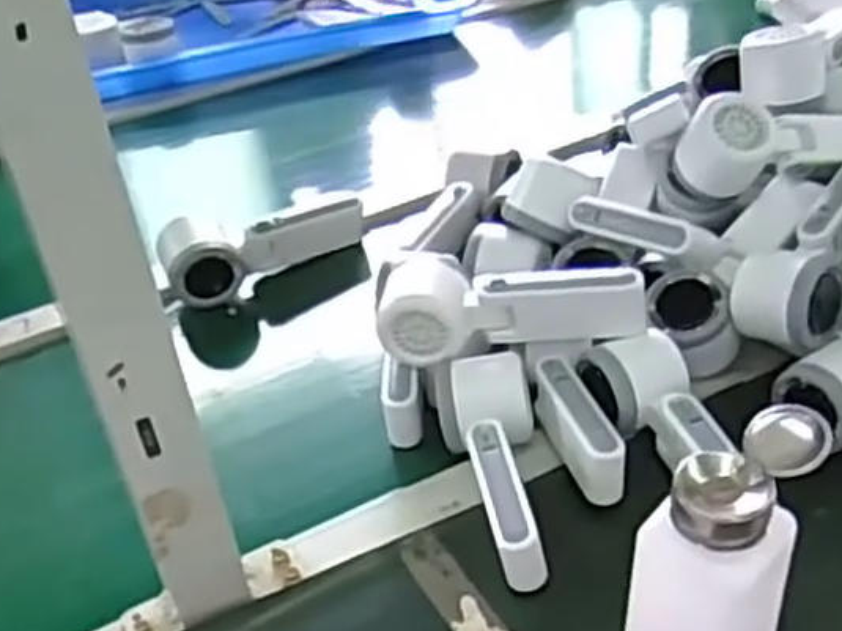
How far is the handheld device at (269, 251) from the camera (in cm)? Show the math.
Edges: (158, 260), (364, 233)
Physical span ≈ 16.2 cm
Span in the image = √((364 - 158)² + (260 - 233)²) = 208 px
Focal length ≈ 1100 px
Distance = focal length × physical span / span in the image = 1100 × 16.2 / 208 = 85.7 cm
